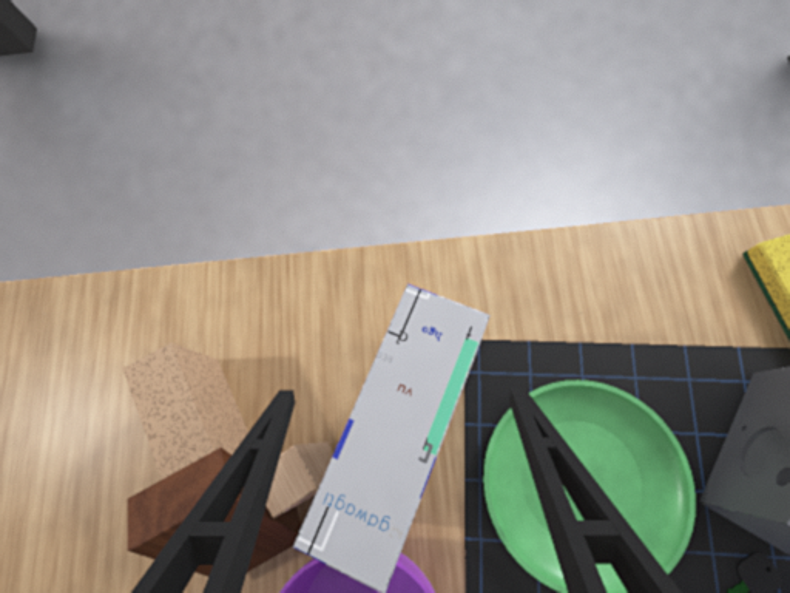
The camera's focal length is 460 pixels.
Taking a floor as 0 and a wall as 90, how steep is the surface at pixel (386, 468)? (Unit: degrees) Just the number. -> 0
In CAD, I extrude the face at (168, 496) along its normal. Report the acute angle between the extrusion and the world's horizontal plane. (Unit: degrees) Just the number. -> 64
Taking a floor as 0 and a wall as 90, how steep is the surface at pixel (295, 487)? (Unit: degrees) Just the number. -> 0
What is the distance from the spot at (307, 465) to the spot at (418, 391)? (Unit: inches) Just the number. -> 5
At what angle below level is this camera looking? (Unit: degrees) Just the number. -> 73
